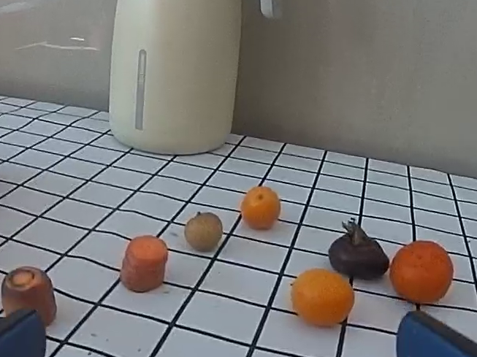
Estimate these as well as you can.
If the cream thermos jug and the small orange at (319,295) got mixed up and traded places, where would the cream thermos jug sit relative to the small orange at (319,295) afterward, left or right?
Right.
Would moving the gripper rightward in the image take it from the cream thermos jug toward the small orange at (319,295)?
Yes.
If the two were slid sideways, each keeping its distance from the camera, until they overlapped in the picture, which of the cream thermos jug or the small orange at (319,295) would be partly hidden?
The cream thermos jug.
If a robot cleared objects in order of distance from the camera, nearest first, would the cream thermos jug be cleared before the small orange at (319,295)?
No.
